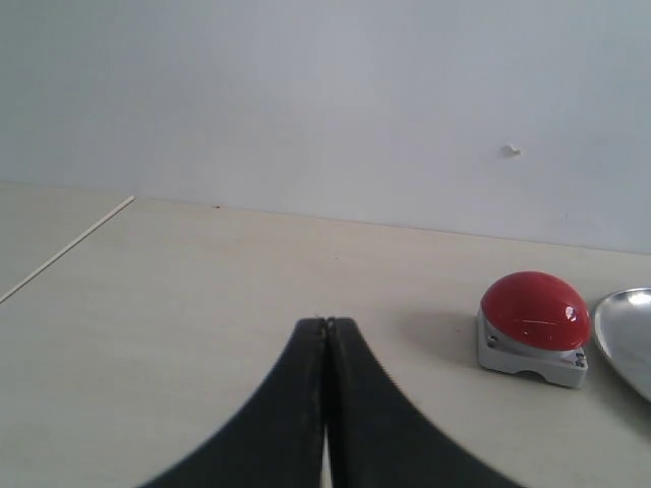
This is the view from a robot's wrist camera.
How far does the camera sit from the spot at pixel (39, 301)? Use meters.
Approximately 0.502 m
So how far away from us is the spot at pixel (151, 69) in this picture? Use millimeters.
Approximately 643 mm
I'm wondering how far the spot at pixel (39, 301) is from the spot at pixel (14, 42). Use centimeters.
Approximately 36.4 cm
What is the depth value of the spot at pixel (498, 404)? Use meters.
Approximately 0.406 m
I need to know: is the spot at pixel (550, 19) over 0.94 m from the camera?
Nope
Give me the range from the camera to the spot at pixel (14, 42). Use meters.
Approximately 0.652 m
